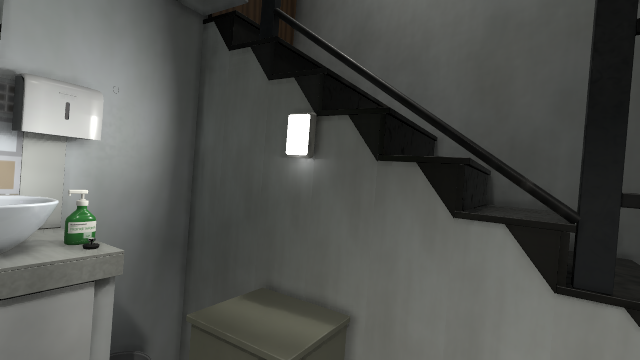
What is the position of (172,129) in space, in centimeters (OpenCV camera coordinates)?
(-70.8, -24.2, 156.7)

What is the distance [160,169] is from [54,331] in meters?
0.818

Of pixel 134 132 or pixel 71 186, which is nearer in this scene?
pixel 71 186

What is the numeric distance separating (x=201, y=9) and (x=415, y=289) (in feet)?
5.196

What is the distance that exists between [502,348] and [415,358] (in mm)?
264

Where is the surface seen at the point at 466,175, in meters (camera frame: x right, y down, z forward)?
(0.458, -0.014, 1.021)

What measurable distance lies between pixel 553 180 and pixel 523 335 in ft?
2.809

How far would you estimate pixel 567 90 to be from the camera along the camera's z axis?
56.94 inches

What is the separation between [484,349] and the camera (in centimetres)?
94.9

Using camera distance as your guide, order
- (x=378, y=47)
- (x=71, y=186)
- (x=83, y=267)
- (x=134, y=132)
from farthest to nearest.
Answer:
(x=378, y=47)
(x=134, y=132)
(x=71, y=186)
(x=83, y=267)

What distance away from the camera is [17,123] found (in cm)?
104.5

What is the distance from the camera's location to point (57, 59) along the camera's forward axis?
117.1 cm

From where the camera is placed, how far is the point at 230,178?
5.022ft

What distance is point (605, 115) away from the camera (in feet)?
2.708

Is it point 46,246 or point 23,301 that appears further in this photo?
point 46,246

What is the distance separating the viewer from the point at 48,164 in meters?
1.162

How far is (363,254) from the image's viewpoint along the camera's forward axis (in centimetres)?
116.1

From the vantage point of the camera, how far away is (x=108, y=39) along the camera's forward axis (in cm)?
130.6

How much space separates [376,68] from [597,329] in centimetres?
156.3

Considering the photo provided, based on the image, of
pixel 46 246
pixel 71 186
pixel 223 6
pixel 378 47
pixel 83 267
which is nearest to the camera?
pixel 83 267

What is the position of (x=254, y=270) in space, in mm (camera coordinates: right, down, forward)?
(-287, 397, 1432)

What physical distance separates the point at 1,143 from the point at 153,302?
88.7 centimetres

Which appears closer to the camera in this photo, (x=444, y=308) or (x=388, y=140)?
(x=444, y=308)
